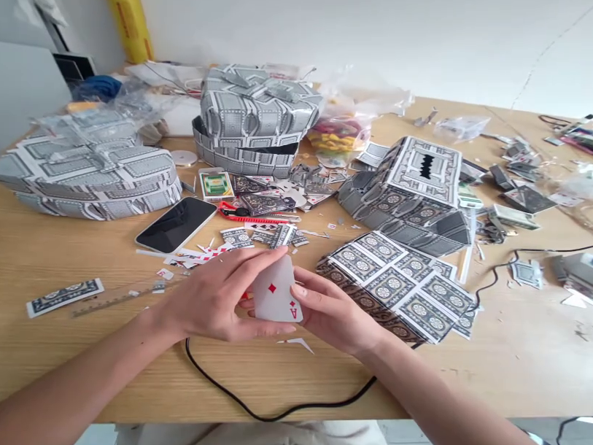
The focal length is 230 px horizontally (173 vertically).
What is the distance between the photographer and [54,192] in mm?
271

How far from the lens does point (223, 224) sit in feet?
1.308

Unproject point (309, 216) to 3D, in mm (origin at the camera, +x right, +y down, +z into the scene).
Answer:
(23, -14, 473)

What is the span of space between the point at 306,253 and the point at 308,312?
0.148m

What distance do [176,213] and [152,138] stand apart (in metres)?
0.244

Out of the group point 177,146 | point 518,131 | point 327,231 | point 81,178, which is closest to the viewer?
point 81,178

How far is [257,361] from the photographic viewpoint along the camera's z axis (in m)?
0.274

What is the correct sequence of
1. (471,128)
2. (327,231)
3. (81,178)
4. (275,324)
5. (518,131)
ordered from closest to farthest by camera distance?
1. (275,324)
2. (81,178)
3. (327,231)
4. (471,128)
5. (518,131)

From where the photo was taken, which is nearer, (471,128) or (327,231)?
(327,231)

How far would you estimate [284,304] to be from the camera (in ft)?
0.776

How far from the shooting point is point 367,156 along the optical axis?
659 mm

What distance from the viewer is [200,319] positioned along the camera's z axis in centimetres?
21.1

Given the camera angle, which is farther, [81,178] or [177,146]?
[177,146]

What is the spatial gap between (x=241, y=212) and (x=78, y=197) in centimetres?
24.3

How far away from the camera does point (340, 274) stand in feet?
1.095

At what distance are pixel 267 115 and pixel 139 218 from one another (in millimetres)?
317

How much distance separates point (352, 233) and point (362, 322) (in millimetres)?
256

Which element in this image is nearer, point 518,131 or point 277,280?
point 277,280

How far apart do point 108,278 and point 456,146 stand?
1.050m

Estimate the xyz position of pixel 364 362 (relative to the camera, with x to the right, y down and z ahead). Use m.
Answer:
(0.075, 0.208, 0.259)

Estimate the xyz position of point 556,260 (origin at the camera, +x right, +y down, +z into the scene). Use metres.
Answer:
(0.531, 0.108, 0.560)

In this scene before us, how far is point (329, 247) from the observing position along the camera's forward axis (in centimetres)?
42.5

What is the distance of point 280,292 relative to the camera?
239 millimetres
